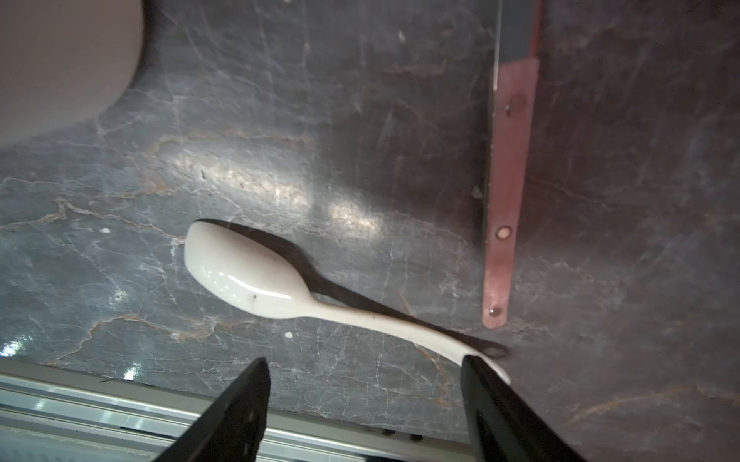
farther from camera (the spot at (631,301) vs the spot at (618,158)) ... the spot at (631,301)
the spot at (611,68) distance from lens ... 9cm
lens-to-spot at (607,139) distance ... 10cm
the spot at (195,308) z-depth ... 15cm
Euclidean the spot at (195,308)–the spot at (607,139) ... 21cm
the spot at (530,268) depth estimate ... 13cm
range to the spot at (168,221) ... 12cm
